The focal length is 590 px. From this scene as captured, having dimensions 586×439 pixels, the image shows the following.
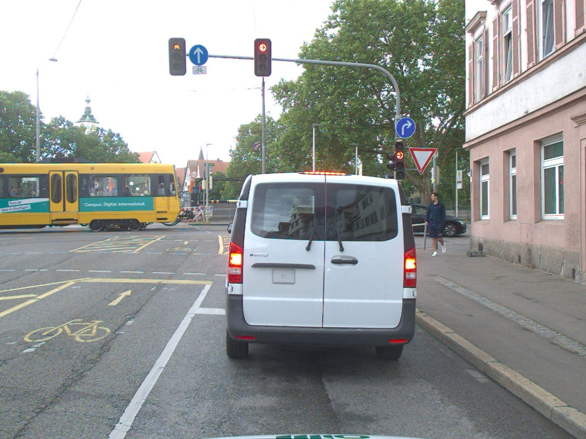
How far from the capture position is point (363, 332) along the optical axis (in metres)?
5.40

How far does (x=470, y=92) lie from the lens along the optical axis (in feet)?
63.0

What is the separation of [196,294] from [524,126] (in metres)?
9.32

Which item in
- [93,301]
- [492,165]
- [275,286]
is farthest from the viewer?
[492,165]

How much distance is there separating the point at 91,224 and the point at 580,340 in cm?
2781

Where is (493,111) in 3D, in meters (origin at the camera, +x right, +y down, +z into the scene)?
(5.76, -2.97, 16.95)

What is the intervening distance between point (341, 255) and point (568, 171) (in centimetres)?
876

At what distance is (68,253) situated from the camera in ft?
57.9

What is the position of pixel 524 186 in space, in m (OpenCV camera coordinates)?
(5.81, -0.79, 14.87)

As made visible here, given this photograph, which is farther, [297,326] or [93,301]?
[93,301]

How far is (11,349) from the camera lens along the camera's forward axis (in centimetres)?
639

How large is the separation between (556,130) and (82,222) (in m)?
24.8

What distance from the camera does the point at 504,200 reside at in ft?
53.7

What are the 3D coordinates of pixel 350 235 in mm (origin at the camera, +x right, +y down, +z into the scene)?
(527, 142, 5429)

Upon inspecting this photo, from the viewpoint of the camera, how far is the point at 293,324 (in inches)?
215

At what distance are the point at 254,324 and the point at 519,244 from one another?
11575 millimetres

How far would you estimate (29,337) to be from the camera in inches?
273

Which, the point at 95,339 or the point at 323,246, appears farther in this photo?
the point at 95,339

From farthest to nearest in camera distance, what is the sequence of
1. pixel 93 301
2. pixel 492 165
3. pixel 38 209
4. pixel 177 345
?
pixel 38 209, pixel 492 165, pixel 93 301, pixel 177 345

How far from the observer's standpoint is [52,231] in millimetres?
32563

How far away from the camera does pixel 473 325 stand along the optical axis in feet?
25.0

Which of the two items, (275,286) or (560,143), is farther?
(560,143)

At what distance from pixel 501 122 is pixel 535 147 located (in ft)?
7.94
